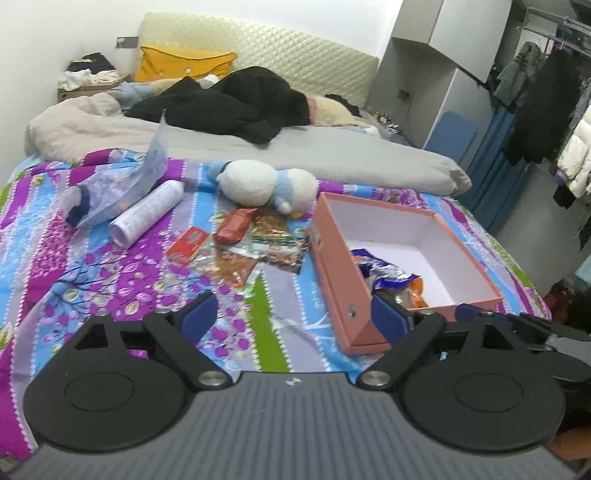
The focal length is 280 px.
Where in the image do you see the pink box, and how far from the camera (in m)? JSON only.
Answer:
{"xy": [334, 280], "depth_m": 0.465}

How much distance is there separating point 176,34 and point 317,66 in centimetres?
103.8

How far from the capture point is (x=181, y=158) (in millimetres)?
653

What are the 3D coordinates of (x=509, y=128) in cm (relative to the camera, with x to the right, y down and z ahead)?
(192.0, -93.7, 180.2)

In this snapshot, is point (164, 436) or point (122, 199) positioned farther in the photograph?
point (122, 199)

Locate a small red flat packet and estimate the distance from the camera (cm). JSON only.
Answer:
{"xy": [186, 245], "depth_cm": 50.3}

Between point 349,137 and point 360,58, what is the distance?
122.5 cm

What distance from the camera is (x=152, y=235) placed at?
1.626 feet

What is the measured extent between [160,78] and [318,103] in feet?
3.38

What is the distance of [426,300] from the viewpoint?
559 millimetres

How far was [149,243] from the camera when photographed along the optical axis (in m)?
0.48

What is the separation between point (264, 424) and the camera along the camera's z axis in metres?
0.05

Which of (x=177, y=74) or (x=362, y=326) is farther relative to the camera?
(x=177, y=74)

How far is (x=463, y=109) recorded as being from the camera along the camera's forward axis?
1.82 metres

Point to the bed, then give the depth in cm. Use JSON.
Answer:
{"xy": [110, 266], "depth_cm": 40.2}

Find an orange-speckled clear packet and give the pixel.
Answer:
(231, 269)

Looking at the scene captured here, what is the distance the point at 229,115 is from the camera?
2.714 feet

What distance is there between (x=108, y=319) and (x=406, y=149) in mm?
1309

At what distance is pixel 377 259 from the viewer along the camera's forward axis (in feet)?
1.98

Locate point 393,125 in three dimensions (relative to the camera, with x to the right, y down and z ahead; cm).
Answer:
(85.9, -93.5, 219.5)

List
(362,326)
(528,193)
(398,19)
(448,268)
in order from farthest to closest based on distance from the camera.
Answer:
(528,193), (398,19), (448,268), (362,326)
